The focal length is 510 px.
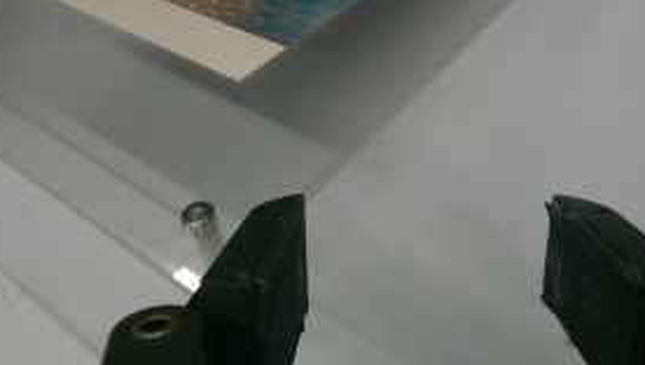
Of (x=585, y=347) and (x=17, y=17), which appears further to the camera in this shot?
(x=17, y=17)

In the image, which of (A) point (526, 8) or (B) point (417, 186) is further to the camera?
(A) point (526, 8)

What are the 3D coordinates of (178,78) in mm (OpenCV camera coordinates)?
(-70, -51, 263)

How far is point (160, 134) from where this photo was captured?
0.796 feet

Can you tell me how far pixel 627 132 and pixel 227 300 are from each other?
180 millimetres

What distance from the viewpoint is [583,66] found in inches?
8.30

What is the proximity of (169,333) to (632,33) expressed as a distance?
23.3 centimetres

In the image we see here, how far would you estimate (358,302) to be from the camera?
0.174 meters

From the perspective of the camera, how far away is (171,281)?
19.6 centimetres

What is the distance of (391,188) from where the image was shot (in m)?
0.197

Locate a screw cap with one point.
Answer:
(199, 214)

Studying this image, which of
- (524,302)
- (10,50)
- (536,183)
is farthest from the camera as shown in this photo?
(10,50)

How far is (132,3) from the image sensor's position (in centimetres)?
20.5

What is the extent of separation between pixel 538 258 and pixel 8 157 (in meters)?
0.240

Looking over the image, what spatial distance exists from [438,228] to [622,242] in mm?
110

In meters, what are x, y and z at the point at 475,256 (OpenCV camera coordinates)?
(0.054, 0.026, 0.173)

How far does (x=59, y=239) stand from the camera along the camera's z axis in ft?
0.720

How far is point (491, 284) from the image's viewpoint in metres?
0.166
